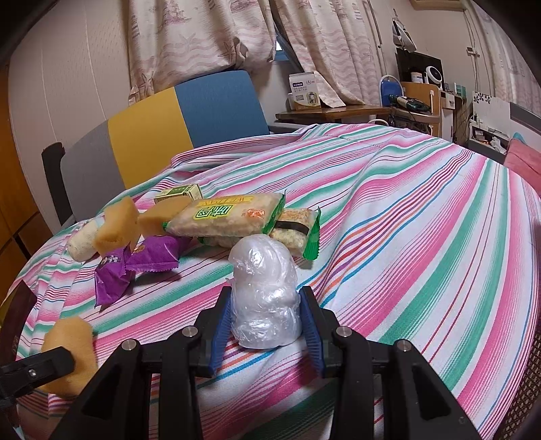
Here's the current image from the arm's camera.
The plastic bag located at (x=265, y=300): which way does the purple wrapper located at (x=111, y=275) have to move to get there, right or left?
Right

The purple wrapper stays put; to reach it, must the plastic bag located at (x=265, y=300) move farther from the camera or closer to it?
Farther

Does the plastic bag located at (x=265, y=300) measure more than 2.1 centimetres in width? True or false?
True

